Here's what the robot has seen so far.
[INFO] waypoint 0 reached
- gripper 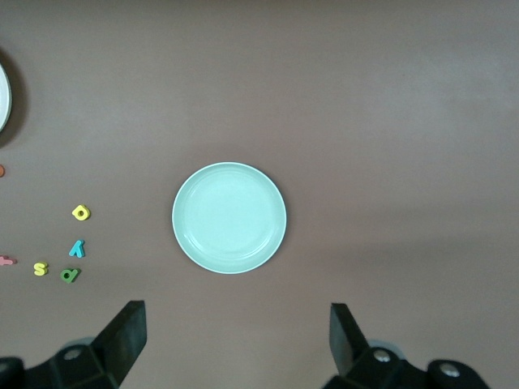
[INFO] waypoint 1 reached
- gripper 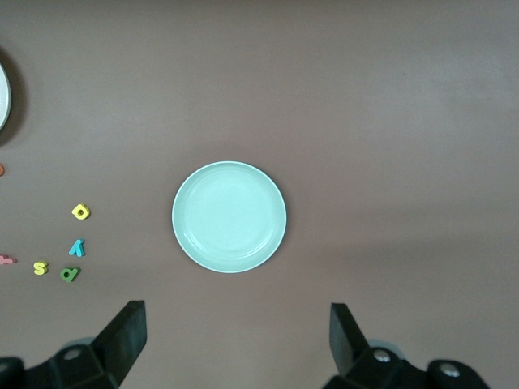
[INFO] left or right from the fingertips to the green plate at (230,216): left
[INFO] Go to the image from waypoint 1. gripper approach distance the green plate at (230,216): 40.3 cm
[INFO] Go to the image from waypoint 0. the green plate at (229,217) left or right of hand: left
